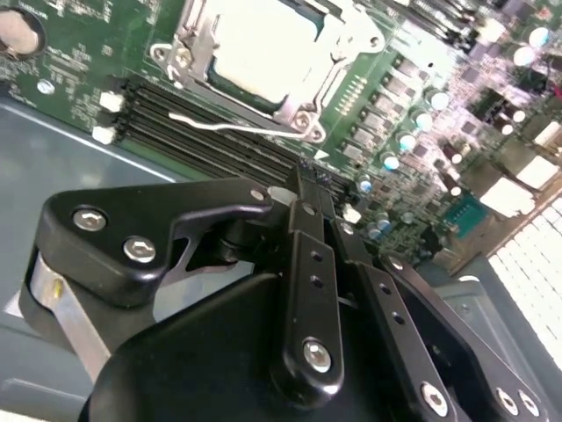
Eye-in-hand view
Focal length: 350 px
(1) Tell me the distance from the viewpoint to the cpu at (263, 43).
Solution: 16.7 centimetres
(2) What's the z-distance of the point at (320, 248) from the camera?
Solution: 9.7 centimetres
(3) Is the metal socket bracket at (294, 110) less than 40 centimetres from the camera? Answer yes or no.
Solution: yes
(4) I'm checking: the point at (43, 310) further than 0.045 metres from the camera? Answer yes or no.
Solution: yes
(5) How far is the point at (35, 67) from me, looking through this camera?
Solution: 18.6 centimetres
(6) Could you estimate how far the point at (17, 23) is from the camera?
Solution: 16.9 centimetres
